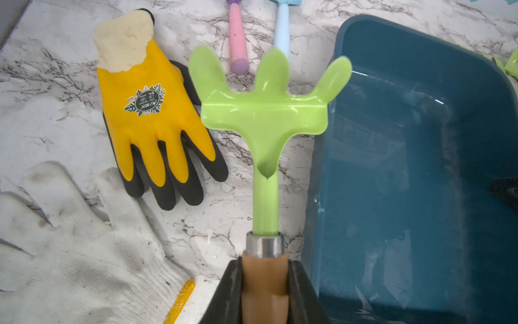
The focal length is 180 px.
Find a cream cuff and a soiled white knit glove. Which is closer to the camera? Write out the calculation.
Cream cuff: pixel (125, 42), depth ≈ 21.2 cm
Soiled white knit glove: pixel (70, 238), depth ≈ 17.5 cm
Comparison: 17.5 < 21.2
Closer: soiled white knit glove
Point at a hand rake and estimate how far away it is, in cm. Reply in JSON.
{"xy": [265, 112], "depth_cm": 9.3}
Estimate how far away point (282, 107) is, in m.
0.093
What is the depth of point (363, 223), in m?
0.229
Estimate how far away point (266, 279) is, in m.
0.075
